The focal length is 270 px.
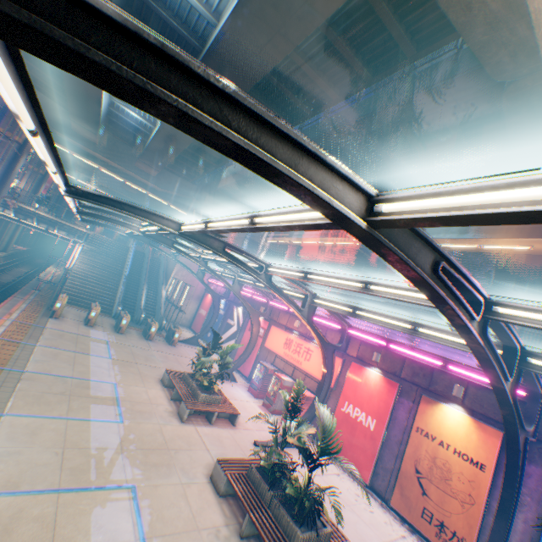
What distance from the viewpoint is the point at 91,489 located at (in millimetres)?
6453

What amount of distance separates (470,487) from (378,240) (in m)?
11.0

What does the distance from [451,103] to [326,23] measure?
18.3ft

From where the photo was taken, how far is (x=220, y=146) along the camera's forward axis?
203cm

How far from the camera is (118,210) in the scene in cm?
769

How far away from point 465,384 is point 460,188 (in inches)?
433

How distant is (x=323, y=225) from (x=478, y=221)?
5.30 ft

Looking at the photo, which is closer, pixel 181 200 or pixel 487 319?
pixel 487 319

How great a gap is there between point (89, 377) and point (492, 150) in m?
20.1

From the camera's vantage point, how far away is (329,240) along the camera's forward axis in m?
26.6

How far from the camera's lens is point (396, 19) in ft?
28.5

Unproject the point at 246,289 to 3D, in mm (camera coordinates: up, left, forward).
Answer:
(-1687, 2315, 25109)

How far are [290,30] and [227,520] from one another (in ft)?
47.0

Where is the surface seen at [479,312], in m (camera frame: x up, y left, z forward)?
(-0.71, -3.61, 4.69)

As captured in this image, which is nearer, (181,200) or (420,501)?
(420,501)

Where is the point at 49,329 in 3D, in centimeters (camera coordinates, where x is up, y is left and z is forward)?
(-326, 1226, 1500)

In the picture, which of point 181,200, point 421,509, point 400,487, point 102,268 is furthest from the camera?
point 181,200

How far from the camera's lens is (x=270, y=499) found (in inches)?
293

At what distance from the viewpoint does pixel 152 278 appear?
3075cm

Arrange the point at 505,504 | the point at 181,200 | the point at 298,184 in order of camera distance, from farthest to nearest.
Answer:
the point at 181,200
the point at 505,504
the point at 298,184

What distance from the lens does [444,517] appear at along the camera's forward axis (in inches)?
360

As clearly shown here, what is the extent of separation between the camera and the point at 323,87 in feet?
38.9

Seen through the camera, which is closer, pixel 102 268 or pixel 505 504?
pixel 505 504
